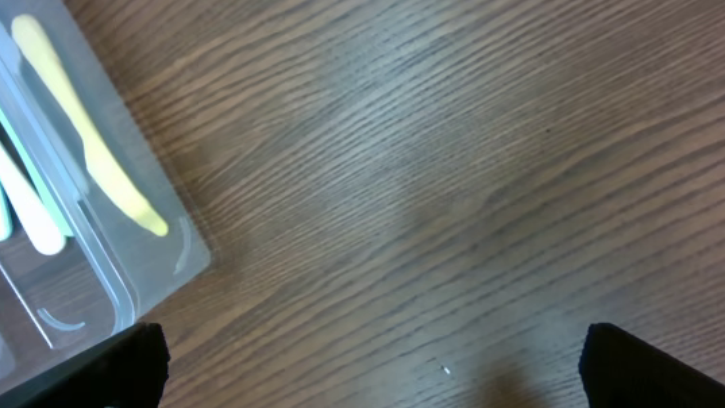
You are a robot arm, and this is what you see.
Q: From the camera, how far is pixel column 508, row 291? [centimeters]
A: 26.5 cm
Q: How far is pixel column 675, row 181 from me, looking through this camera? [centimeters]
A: 23.7 cm
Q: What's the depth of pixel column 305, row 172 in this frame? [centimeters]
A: 27.8 cm
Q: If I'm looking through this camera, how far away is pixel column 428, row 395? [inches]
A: 11.3 in
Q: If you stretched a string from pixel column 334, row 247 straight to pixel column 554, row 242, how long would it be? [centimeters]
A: 13.3 cm
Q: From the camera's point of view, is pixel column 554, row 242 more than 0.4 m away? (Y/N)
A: N
